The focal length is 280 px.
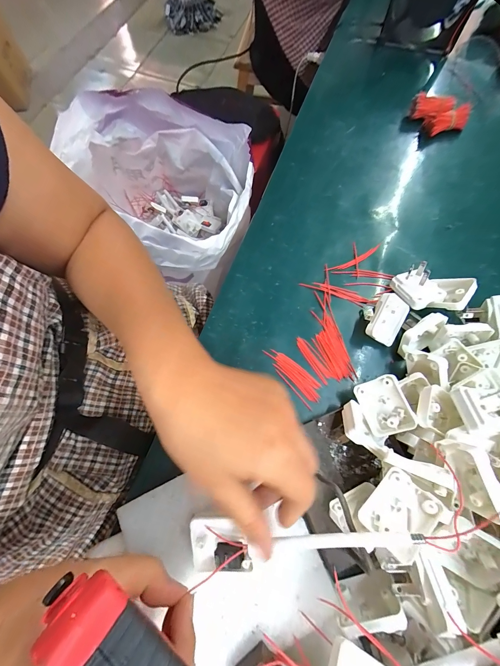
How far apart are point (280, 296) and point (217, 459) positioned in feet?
0.665

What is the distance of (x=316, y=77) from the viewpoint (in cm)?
42.3

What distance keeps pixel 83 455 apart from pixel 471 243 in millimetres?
495

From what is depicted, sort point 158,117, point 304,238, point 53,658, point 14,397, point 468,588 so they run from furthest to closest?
point 158,117
point 304,238
point 468,588
point 14,397
point 53,658

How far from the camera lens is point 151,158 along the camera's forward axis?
0.606 metres

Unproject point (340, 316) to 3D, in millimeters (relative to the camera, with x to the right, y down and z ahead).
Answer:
(103, -19, 316)

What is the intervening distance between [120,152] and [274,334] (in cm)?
54.4

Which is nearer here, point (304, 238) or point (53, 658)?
point (53, 658)

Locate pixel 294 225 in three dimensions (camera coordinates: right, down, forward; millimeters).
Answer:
(57, -138, 354)

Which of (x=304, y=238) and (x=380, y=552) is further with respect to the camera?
(x=304, y=238)

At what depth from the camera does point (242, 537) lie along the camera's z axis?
20.6 centimetres

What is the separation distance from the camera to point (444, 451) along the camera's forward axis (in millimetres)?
210

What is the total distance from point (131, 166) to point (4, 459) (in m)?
0.617

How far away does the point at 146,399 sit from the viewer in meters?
0.177

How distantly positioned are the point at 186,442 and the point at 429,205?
410 millimetres

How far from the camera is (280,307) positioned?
31.3cm

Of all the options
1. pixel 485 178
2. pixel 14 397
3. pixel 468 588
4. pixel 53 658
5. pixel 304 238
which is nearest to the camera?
pixel 53 658

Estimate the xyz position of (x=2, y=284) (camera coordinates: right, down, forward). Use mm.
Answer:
(-148, -29, 165)

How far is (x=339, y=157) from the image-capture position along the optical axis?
395 millimetres

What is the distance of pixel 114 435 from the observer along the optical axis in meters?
0.253

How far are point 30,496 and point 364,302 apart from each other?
38.4cm

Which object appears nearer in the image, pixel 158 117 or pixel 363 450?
pixel 363 450

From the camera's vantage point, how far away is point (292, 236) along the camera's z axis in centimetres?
34.9
